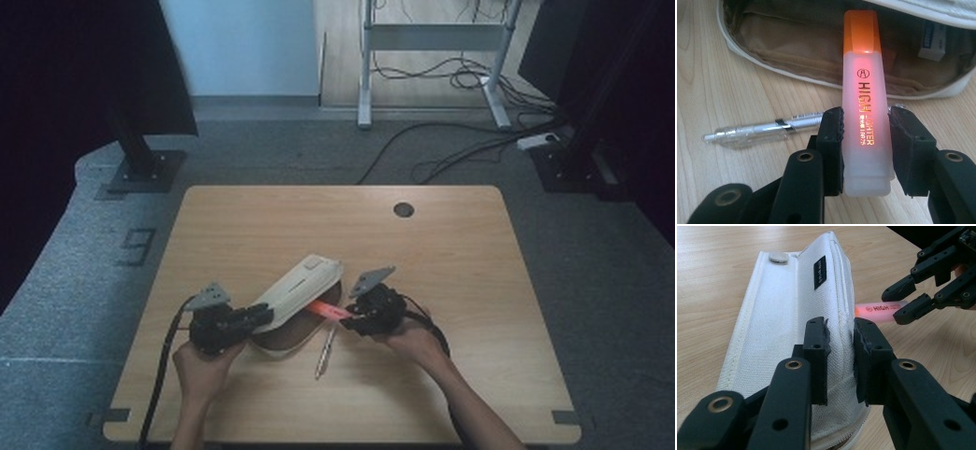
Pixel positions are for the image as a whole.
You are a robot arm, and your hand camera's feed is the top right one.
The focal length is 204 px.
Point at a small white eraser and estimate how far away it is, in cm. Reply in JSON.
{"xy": [933, 42], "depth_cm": 16.2}
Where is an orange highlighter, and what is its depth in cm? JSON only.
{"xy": [863, 93], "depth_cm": 9.1}
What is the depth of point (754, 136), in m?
0.145
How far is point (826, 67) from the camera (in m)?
0.166
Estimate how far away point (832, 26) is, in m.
0.181
